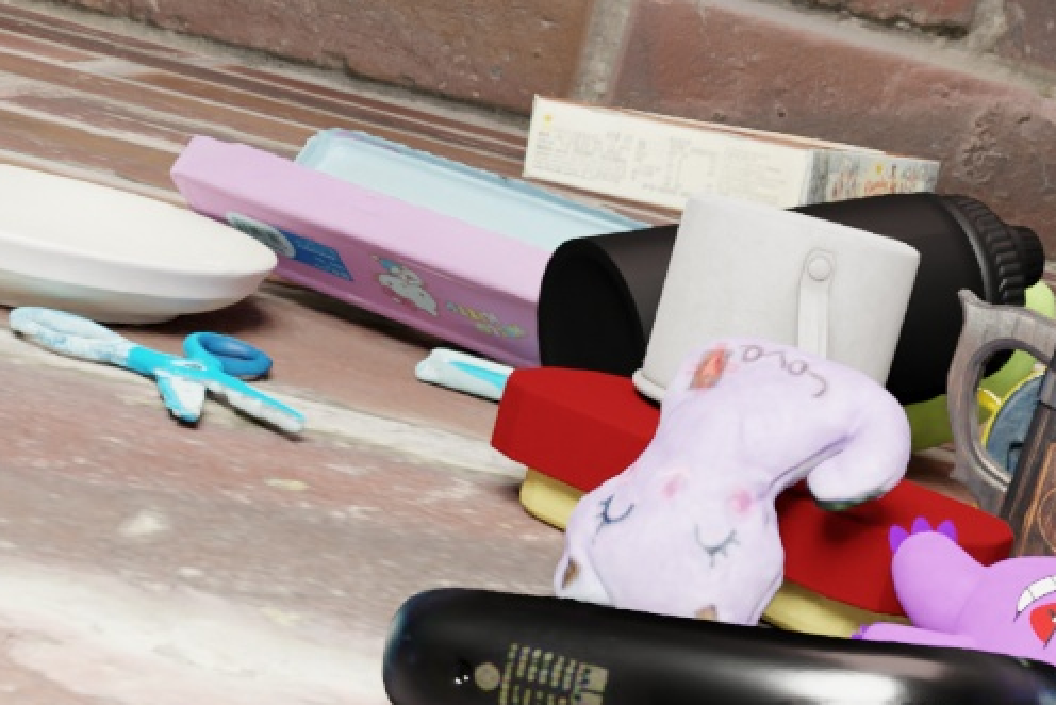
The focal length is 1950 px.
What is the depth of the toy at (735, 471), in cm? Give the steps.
Edge pixels: (845, 365), (604, 606)
True size: about 9.5 cm
Apparent size = sqrt((845 - 604)^2 + (606 - 365)^2) = 341 px
Depth = focal length * true size / apparent size = 1950 * 9.5 / 341 = 54.3 cm
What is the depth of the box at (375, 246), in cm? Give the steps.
Edge pixels: (171, 174), (634, 225)
True size: about 20.3 cm
Apparent size = sqrt((634 - 171)^2 + (225 - 174)^2) = 466 px
Depth = focal length * true size / apparent size = 1950 * 20.3 / 466 = 84.9 cm
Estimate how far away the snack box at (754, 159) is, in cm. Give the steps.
Edge pixels: (528, 122), (935, 188)
True size: about 19.2 cm
Apparent size = sqrt((935 - 528)^2 + (188 - 122)^2) = 412 px
Depth = focal length * true size / apparent size = 1950 * 19.2 / 412 = 90.9 cm
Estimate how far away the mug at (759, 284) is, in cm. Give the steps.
Edge pixels: (658, 295), (911, 295)
True size: about 8.3 cm
Apparent size = 911 - 658 = 253 px
Depth = focal length * true size / apparent size = 1950 * 8.3 / 253 = 64.0 cm
